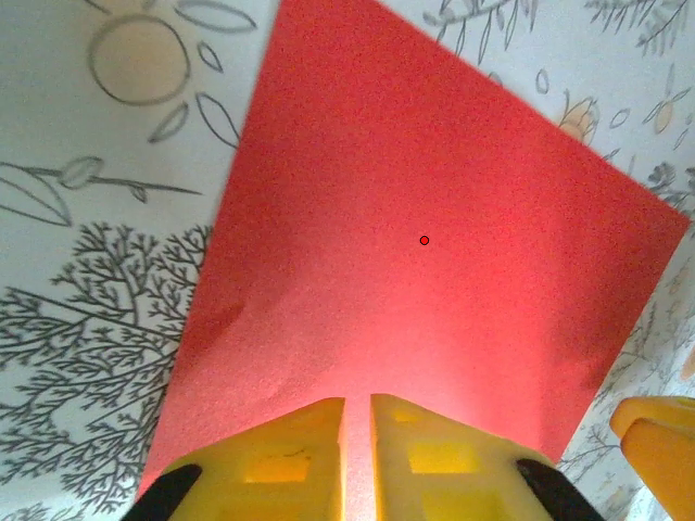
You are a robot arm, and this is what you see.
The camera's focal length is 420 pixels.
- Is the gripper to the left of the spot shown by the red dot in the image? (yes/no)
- Yes
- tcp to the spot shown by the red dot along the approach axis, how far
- 0.023 m along the approach axis.
